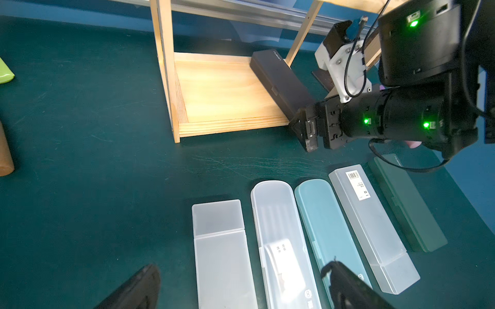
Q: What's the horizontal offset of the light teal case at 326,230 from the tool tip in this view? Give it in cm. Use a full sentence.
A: Seen from the wrist camera, the light teal case at 326,230 is offset from the fingertips by 13.8 cm right.
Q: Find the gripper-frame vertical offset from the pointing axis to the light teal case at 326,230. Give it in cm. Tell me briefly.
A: It's 13.5 cm down.
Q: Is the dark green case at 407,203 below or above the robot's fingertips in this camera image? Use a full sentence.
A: The dark green case at 407,203 appears above the robot's fingertips in the camera image.
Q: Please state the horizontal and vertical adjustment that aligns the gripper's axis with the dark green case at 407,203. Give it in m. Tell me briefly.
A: The gripper should go 0.338 m right and 0.141 m down.
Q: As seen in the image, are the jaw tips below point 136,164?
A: Yes.
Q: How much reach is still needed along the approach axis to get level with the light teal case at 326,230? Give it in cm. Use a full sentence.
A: Measured along the approach axis, the fingertips are short of the light teal case at 326,230 by 15.0 cm.
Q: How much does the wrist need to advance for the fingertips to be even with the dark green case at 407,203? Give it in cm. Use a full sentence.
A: The dark green case at 407,203 lies ahead of the gripper tips, along the gripper axis, by 22.4 cm.
